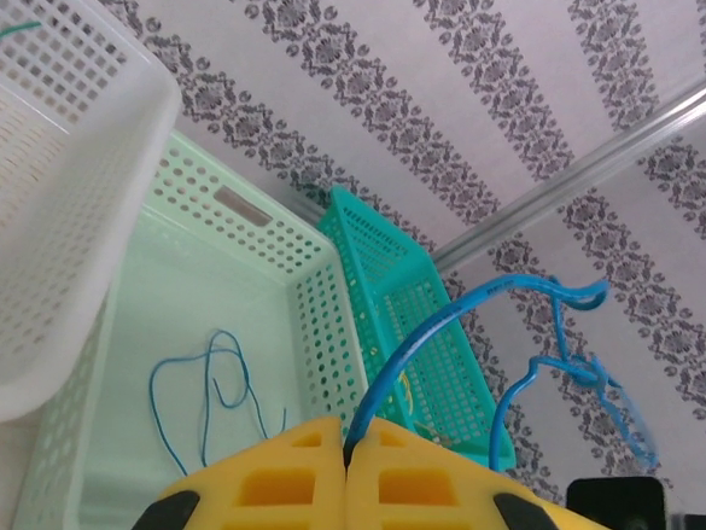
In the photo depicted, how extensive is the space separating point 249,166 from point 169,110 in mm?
242

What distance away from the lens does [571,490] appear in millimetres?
208

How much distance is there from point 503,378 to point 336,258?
38.7cm

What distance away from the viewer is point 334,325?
49.8cm

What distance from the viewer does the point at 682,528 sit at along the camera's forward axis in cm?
17.7

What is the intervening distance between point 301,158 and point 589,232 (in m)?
0.470

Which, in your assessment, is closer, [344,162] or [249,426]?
[249,426]

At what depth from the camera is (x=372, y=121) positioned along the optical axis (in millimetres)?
619

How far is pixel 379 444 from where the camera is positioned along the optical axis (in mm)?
80

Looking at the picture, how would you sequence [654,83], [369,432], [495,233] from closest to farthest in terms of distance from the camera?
[369,432], [654,83], [495,233]

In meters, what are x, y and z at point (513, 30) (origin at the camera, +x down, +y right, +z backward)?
(-0.278, 0.191, -0.566)

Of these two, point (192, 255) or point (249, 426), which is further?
point (192, 255)

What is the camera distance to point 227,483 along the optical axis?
0.066m

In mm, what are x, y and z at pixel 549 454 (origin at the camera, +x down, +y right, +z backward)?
(272, 282, -681)

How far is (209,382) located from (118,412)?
8.8 centimetres

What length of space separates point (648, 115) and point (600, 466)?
525mm

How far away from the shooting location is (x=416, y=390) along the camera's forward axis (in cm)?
67.8

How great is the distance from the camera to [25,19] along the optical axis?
365 millimetres

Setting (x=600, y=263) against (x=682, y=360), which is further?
(x=600, y=263)

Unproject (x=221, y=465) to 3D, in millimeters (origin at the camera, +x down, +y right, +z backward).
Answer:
(30, -20, -71)

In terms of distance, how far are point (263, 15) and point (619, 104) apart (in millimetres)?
534

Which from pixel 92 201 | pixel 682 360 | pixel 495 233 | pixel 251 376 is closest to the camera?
pixel 92 201

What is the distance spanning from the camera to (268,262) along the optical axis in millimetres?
543
